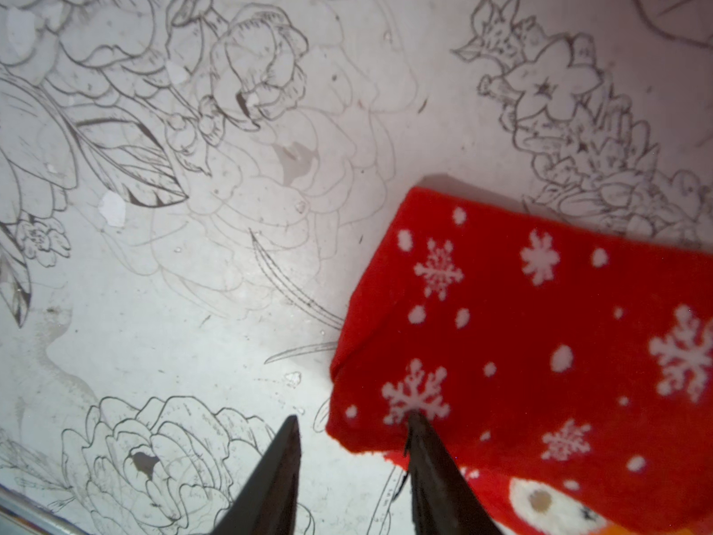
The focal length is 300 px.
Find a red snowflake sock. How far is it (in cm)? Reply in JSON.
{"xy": [589, 359], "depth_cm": 8.5}
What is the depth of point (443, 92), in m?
0.083
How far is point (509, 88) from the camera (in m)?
0.080
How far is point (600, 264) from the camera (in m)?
0.082
